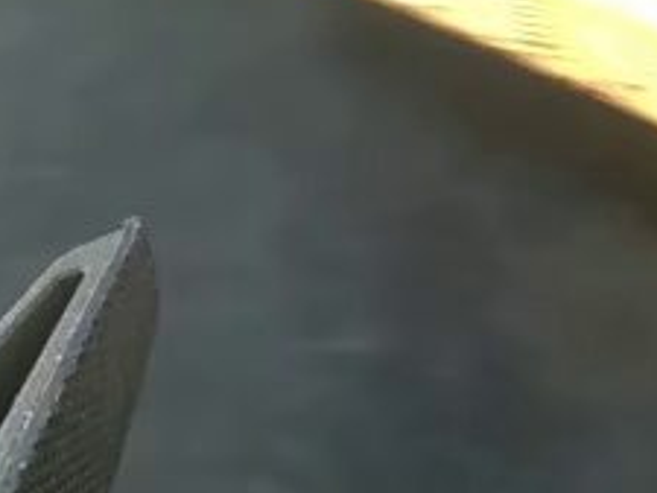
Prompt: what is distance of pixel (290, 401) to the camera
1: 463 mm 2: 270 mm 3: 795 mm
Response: 2

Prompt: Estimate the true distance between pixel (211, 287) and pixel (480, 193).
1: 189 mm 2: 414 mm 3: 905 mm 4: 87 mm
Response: 4

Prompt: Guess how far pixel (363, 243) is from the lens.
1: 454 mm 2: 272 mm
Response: 2

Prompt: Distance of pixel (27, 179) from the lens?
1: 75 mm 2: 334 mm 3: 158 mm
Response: 2

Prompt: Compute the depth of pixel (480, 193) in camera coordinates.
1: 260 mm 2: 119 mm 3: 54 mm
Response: 1

